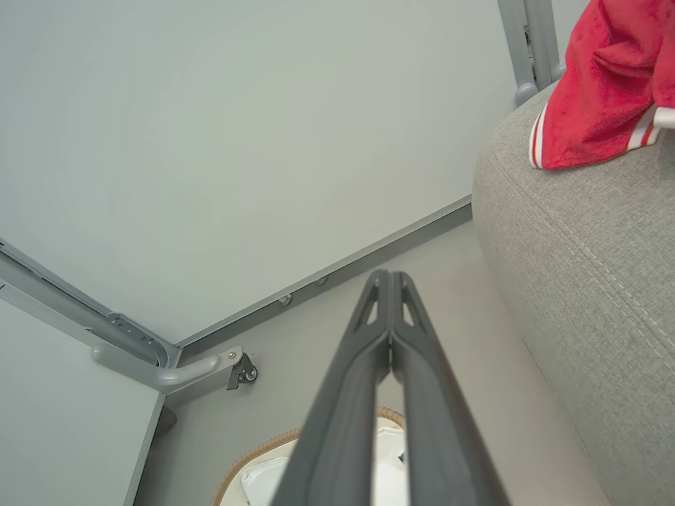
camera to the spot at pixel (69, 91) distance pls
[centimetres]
53.5
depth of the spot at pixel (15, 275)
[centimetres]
68.2
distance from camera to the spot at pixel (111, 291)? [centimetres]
78.3
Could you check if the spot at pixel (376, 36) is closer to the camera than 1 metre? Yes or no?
Yes
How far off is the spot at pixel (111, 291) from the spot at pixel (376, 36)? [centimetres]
72.9
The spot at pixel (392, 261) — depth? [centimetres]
79.1
